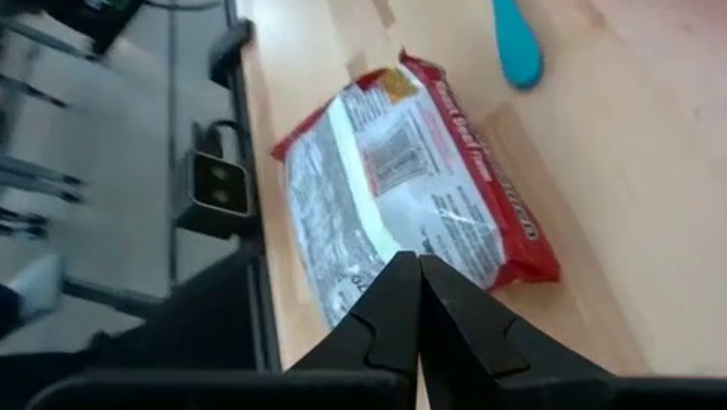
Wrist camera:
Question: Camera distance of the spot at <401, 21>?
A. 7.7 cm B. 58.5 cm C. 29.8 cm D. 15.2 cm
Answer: C

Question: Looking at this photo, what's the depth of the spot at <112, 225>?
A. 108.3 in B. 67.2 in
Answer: A

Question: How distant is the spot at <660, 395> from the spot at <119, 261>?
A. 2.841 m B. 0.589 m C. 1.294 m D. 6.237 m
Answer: A

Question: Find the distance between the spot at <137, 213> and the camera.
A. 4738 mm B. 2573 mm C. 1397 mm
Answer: B

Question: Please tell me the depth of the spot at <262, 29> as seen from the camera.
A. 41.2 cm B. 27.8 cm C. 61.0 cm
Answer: A

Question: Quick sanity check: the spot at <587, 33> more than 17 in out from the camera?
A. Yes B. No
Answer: B

